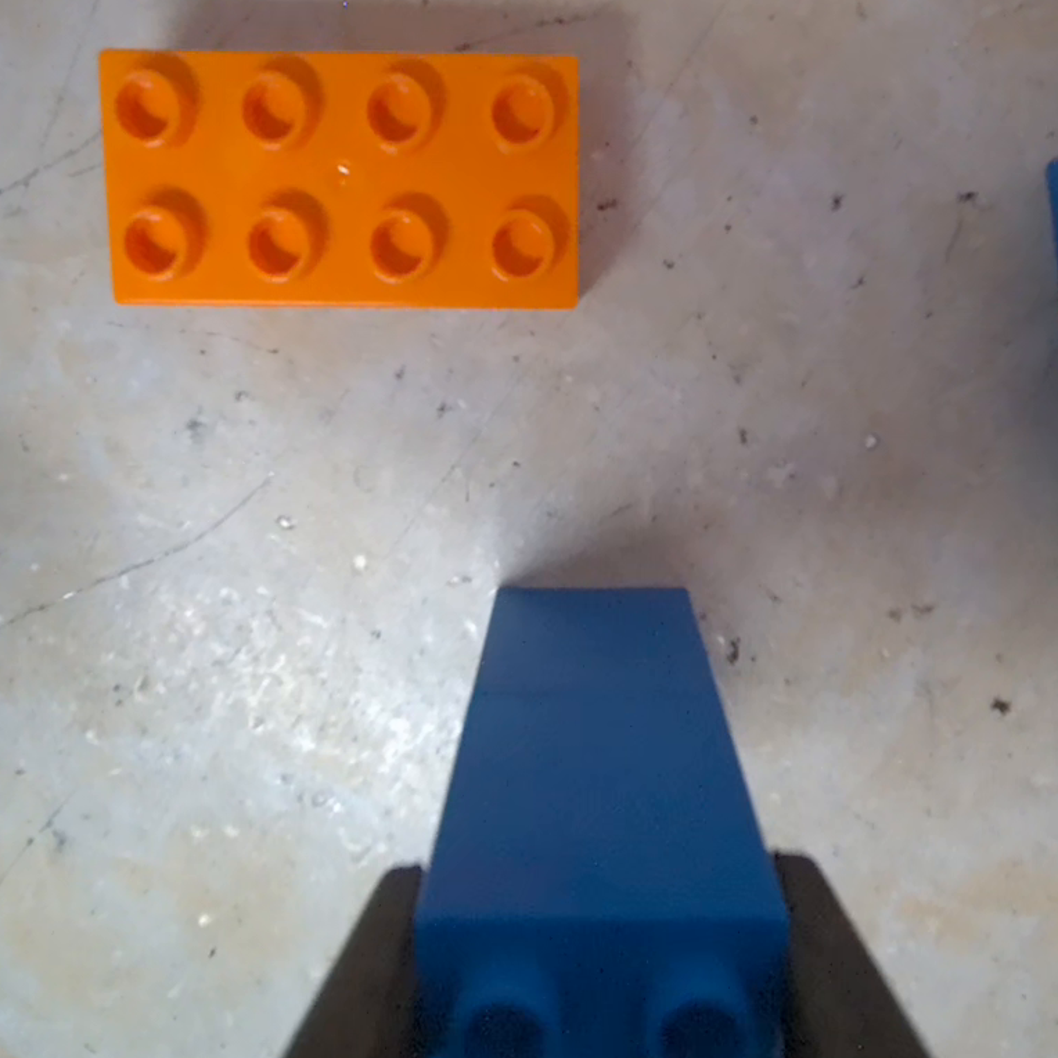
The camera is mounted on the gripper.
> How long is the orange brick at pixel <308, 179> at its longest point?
63mm
